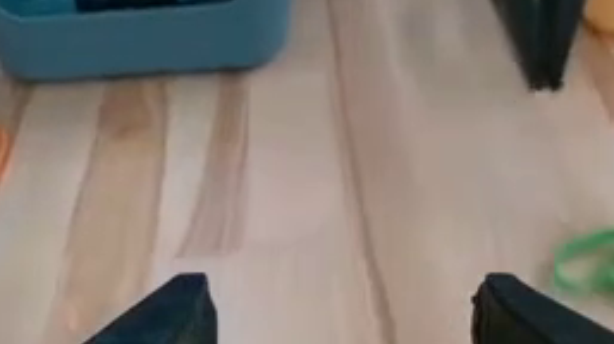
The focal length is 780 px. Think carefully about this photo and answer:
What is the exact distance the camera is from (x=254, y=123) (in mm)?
434

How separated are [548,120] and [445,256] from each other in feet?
0.392

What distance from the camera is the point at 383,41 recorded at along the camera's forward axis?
493 millimetres

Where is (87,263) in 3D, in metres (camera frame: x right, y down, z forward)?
(-0.102, 0.042, 0.355)

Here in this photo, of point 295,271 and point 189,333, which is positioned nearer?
point 189,333

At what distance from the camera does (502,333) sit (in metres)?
0.094

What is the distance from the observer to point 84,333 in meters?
0.324

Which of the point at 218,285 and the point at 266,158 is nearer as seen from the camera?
the point at 218,285

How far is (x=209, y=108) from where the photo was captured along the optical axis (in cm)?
44.6

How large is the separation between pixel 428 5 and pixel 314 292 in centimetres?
26.0

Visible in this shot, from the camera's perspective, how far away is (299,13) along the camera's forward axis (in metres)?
0.528

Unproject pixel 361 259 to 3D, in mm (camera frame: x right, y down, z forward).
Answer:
(24, 39, 351)

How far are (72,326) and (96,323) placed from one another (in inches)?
0.41

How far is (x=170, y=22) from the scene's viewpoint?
1.443ft

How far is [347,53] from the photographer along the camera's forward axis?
48.5 centimetres

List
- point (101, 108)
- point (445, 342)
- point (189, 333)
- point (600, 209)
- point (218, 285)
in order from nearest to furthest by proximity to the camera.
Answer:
point (189, 333)
point (445, 342)
point (218, 285)
point (600, 209)
point (101, 108)

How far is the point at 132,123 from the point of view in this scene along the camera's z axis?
0.438 m

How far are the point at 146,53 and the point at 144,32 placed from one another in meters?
0.016

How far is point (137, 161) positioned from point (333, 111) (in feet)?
0.367

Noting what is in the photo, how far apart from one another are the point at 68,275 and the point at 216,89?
0.156 metres

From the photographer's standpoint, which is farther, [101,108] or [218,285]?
[101,108]

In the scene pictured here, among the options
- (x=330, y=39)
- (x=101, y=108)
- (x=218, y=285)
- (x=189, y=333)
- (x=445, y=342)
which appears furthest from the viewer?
(x=330, y=39)

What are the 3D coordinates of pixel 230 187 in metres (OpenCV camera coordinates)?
(-0.039, 0.008, 0.393)
